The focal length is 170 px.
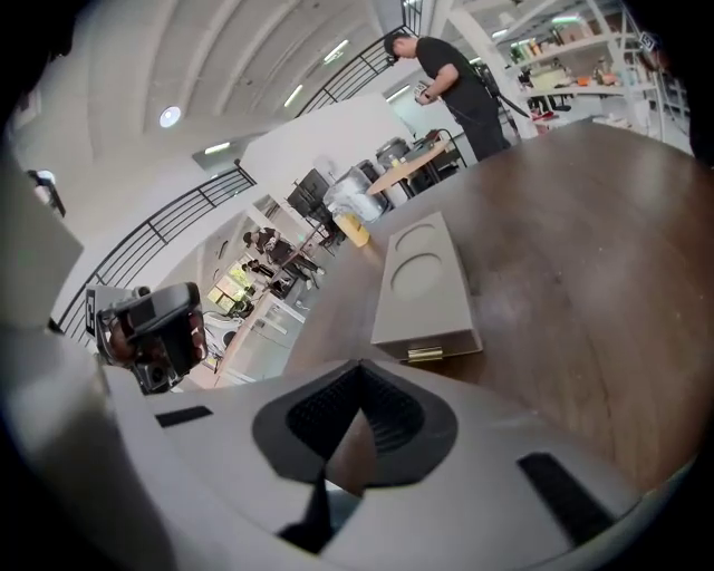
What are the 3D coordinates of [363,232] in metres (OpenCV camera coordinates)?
(0.014, -0.176, 0.614)

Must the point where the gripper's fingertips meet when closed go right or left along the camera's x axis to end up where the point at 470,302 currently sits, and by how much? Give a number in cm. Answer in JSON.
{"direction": "right", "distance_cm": 13.0}

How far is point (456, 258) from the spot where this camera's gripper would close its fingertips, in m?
0.181

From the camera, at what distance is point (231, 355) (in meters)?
1.240

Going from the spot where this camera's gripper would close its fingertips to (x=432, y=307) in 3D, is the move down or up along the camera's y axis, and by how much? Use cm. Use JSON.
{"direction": "up", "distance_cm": 2.3}

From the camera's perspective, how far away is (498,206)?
0.922 ft

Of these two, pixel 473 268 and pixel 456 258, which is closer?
pixel 456 258

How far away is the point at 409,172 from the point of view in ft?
3.967

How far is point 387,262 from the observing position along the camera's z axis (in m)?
0.302

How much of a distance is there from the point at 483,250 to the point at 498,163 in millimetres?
403

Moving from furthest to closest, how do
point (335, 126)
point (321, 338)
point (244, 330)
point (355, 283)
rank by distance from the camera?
point (335, 126), point (244, 330), point (355, 283), point (321, 338)

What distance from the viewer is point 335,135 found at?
118.33 inches

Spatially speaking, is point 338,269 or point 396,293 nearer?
point 396,293

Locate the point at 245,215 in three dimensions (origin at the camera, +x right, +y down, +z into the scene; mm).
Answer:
(-3426, -1935, 4356)

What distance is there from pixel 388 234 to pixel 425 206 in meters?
0.151

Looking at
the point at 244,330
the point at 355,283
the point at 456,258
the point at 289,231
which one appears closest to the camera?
the point at 456,258

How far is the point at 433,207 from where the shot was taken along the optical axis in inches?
18.19

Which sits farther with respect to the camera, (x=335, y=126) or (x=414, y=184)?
(x=335, y=126)

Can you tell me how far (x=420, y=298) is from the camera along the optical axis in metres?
0.199

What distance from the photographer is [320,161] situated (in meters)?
3.335

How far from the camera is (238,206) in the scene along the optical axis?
3700 millimetres

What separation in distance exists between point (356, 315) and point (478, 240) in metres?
0.295

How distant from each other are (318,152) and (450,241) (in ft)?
14.415

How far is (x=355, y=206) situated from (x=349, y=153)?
5.520ft

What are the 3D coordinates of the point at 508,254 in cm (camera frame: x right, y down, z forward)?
(23.1, -3.9, 21.0)

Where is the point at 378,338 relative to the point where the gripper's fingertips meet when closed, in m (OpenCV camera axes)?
(0.031, 0.019, 0.093)

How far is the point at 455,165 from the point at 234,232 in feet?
20.042
